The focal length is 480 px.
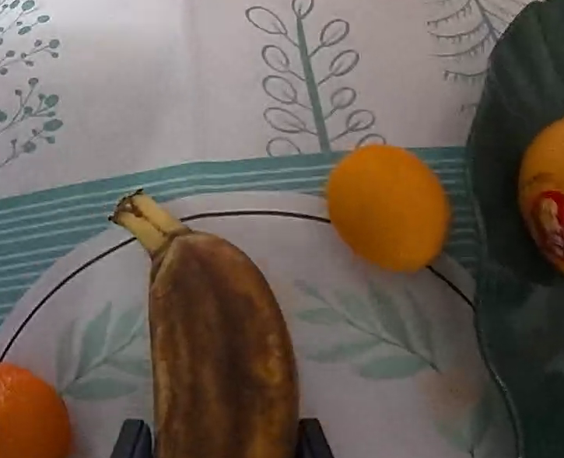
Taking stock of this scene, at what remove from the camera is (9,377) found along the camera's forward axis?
107 mm

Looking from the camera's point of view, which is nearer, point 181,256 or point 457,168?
point 181,256

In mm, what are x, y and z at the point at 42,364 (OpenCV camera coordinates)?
(-75, 41, 132)

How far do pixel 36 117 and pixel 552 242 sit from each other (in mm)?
175

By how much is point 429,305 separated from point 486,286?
0.028m

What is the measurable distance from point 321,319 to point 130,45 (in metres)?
0.121

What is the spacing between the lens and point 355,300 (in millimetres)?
140

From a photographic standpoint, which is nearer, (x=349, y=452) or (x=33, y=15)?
(x=349, y=452)

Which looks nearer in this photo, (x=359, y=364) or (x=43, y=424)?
(x=43, y=424)

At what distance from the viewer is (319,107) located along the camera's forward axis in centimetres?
15.8

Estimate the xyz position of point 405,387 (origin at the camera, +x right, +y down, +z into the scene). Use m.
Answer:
(0.038, 0.046, 0.133)

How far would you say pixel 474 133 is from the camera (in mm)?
129

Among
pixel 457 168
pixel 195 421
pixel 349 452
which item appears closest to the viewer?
pixel 195 421

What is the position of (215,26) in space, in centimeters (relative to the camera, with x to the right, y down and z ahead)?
(-2.3, -7.7, 16.7)

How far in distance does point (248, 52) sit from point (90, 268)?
9.3 cm

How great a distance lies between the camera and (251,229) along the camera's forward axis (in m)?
0.145

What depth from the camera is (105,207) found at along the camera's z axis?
0.146 meters

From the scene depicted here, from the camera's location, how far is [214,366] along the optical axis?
0.327ft

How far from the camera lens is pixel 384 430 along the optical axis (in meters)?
0.129

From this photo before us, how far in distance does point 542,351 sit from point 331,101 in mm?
103

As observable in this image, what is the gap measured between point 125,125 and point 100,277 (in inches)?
2.11

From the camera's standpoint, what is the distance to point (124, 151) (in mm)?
152

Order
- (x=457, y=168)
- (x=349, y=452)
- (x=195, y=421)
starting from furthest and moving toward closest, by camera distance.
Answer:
(x=457, y=168) > (x=349, y=452) > (x=195, y=421)
